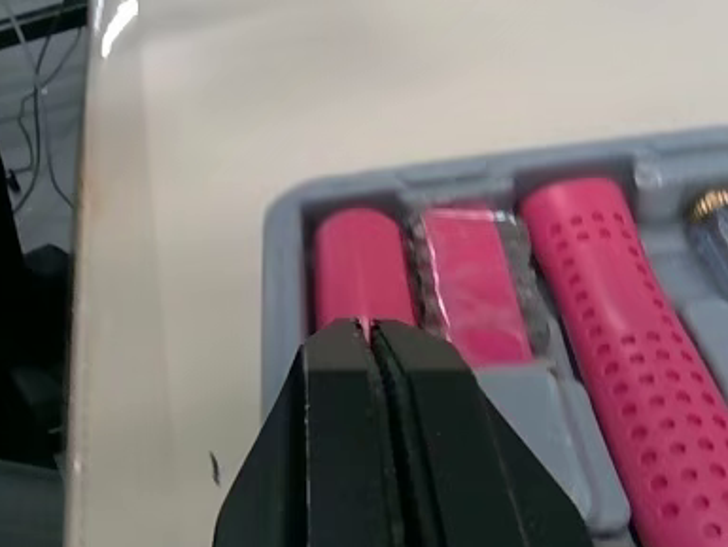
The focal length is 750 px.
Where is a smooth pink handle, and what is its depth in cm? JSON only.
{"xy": [362, 279], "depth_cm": 15.3}
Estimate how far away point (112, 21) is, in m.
0.30
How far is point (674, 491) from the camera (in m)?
0.12
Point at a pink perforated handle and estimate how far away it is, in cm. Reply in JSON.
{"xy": [706, 513], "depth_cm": 11.5}
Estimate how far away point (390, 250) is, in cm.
16.1
